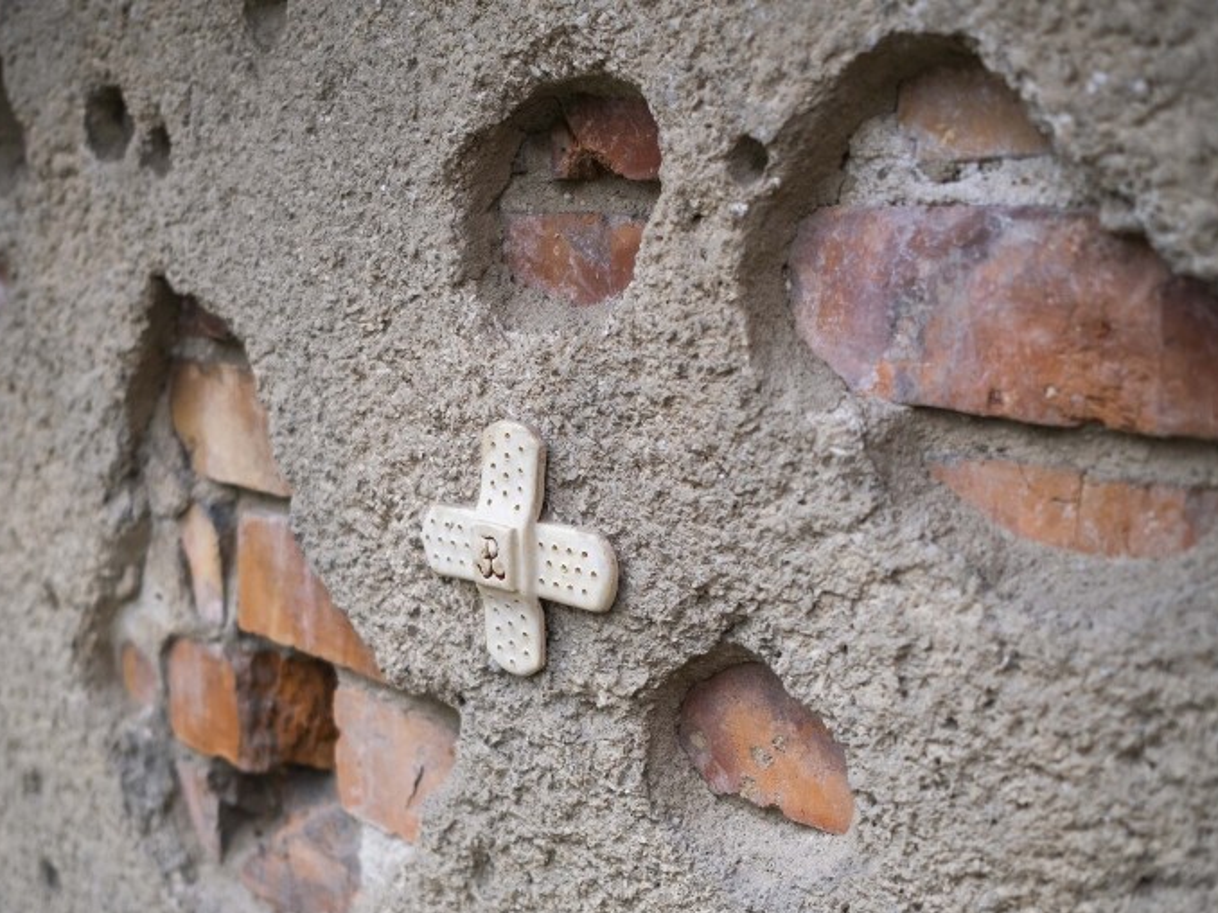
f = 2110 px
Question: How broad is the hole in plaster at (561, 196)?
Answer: I'd say 6.7cm.

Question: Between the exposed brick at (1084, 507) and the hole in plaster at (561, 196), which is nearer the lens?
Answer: Looks like the exposed brick.

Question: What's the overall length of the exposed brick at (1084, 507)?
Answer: Estimated 8.1cm.

